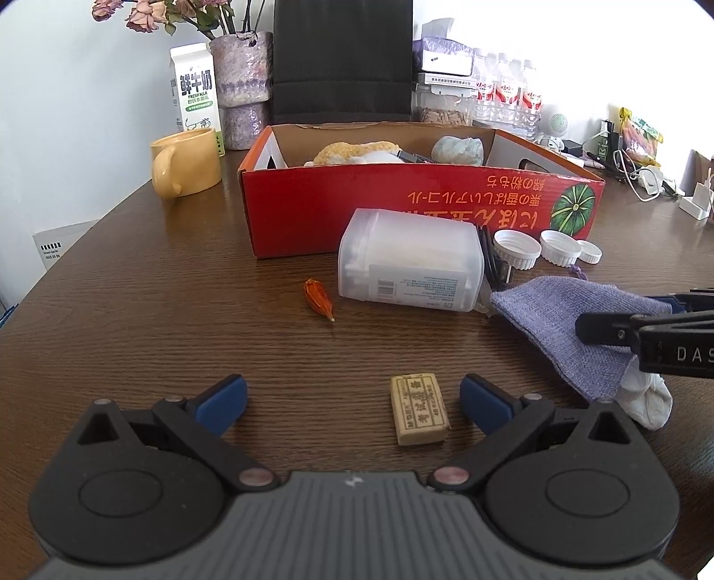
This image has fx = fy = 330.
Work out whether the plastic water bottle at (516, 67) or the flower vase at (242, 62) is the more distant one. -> The plastic water bottle.
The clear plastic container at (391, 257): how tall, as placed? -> 4.4 cm.
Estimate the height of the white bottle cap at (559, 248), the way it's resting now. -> 1.6 cm.
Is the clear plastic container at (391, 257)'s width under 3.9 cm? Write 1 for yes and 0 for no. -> 0
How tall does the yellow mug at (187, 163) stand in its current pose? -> 7.5 cm.
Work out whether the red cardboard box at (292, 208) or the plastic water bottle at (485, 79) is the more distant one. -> The plastic water bottle.
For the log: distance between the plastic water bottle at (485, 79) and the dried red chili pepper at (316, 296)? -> 65.1 cm.
